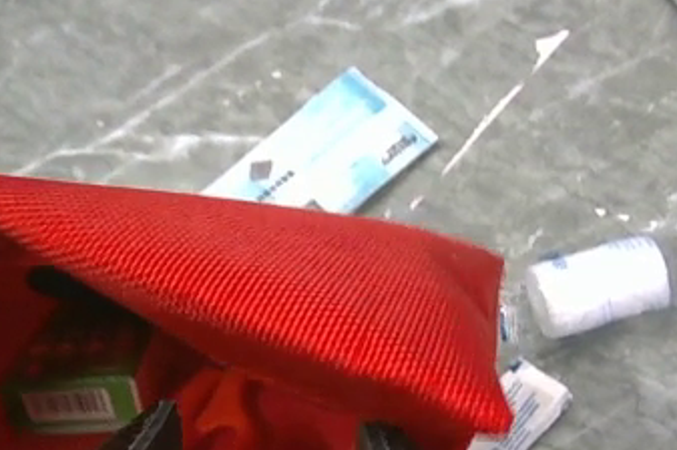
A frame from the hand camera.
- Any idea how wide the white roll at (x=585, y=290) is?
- I'd put it at 32mm.
